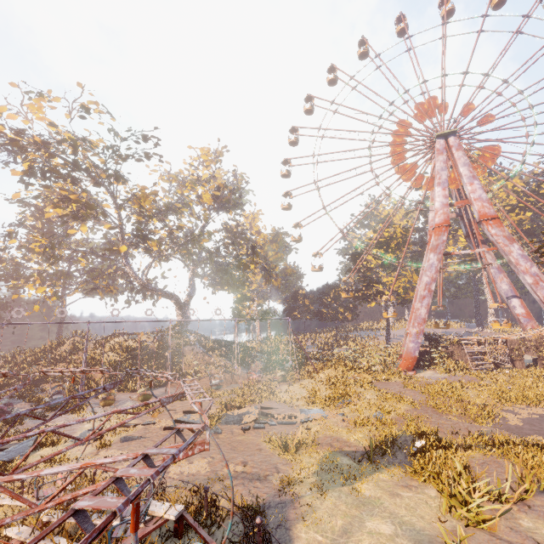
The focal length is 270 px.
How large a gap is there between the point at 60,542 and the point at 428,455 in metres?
10.9

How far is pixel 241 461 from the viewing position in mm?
10188

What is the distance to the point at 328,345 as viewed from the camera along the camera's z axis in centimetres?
4962

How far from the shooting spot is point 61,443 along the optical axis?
1333 centimetres

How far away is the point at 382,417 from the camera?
1371 centimetres

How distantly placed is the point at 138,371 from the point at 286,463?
7233mm

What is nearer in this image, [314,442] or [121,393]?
[314,442]

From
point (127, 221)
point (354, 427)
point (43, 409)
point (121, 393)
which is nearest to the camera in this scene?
point (354, 427)

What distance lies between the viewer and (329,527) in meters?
6.88

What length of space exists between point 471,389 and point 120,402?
27.2 metres

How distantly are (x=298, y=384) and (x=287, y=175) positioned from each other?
31.1m

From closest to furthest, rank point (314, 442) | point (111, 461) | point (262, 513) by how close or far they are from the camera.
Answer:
point (111, 461) → point (262, 513) → point (314, 442)

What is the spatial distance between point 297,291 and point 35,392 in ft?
170

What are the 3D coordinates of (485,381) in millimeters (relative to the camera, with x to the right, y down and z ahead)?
(18261, 9330, 23234)

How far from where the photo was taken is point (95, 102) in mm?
23234

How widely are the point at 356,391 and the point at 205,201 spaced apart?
33.1 m

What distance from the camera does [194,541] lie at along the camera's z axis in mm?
6488

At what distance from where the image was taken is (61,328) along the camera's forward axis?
49656 millimetres

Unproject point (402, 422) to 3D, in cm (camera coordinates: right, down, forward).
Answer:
(665, 769, 1386)

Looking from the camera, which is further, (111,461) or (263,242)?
(263,242)

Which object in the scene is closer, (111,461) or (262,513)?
(111,461)

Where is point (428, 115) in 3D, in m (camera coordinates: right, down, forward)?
(21.26, -21.26, 36.88)

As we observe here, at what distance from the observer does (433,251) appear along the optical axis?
29.7 meters
